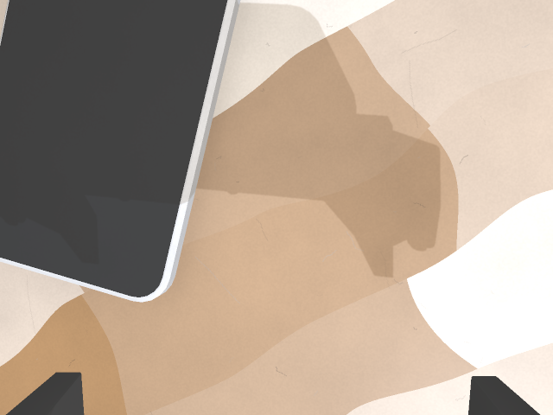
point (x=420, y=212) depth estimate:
13.9 cm.
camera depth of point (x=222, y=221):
14.7 cm.
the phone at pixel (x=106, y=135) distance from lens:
14.3 cm.
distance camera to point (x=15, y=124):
14.7 cm.
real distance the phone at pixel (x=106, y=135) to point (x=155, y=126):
1.7 cm.
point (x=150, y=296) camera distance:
14.4 cm.
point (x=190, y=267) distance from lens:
15.0 cm.
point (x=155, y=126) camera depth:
14.1 cm.
